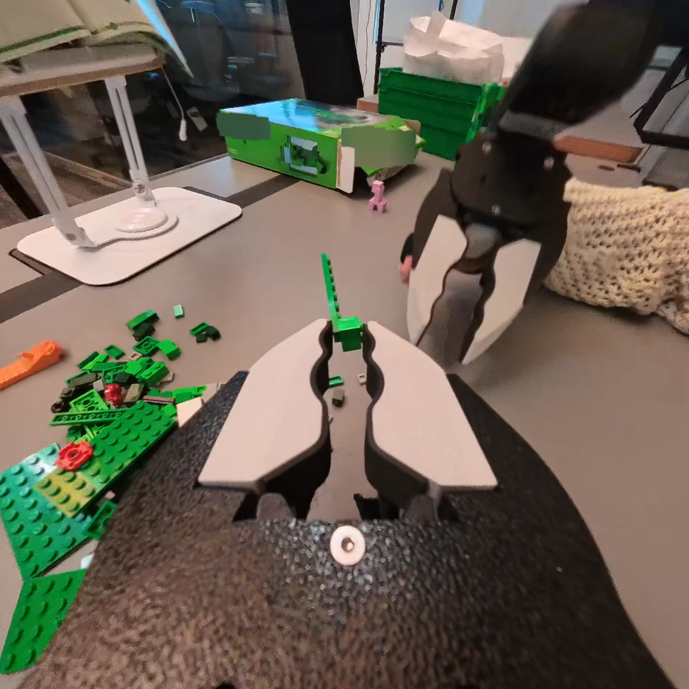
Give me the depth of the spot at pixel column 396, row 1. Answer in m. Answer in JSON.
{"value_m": 3.161}
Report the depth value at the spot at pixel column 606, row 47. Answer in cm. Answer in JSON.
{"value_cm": 11.1}
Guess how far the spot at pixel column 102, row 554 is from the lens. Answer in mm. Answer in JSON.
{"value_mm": 52}
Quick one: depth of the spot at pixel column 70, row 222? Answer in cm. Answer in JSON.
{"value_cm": 30.6}
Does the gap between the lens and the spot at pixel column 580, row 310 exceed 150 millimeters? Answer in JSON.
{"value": true}
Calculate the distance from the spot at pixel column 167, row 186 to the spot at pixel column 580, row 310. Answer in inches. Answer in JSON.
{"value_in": 24.2}
